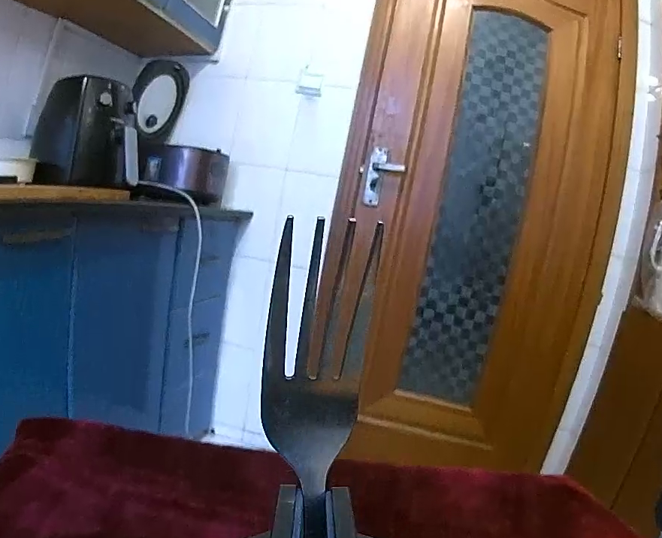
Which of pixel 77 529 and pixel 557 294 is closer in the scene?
pixel 77 529

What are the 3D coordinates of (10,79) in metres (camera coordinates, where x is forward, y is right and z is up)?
(0.935, -0.806, 0.557)

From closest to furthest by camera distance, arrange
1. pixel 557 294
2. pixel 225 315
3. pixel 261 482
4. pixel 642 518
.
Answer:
pixel 261 482 → pixel 642 518 → pixel 557 294 → pixel 225 315

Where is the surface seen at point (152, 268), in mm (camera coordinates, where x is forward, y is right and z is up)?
(983, -394, 13)

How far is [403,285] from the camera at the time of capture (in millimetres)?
1383

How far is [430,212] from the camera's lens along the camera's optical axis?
1.355 metres

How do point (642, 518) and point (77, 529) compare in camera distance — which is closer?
point (77, 529)

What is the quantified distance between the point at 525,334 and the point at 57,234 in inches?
49.94

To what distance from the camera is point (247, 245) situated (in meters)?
1.481

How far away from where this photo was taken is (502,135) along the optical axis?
1.313 meters

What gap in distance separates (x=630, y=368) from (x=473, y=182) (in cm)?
69.0

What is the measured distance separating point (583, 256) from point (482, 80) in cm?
61.9

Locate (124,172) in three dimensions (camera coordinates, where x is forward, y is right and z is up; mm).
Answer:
(975, -461, 240)

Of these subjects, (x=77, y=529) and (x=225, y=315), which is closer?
(x=77, y=529)

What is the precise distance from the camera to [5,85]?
923 millimetres

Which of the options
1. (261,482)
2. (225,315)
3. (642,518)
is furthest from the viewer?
(225,315)

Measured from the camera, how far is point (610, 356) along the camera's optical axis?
3.844ft

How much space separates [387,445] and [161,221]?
0.972m

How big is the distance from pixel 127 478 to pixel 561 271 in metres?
1.338

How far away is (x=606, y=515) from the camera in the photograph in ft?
1.188

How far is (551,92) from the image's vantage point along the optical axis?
1272 millimetres

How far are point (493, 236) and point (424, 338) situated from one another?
38.0 cm

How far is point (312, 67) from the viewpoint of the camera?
4.606 ft
